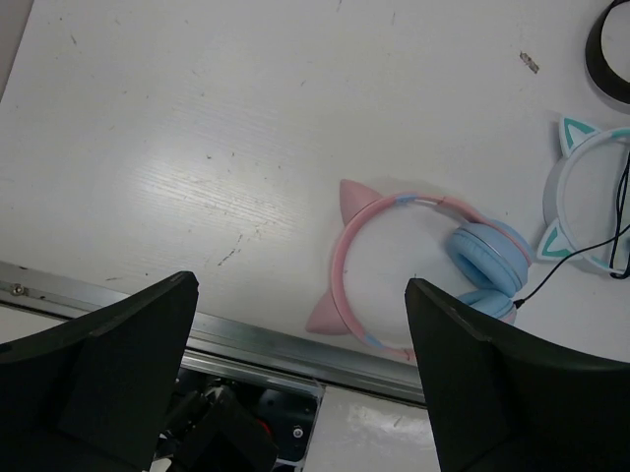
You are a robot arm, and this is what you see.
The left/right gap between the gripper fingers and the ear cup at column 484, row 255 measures 170 millimetres right.
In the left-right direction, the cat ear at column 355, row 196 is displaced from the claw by 49 millimetres right.
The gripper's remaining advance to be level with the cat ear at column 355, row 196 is 230 millimetres.
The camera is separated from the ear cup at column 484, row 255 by 374 millimetres.
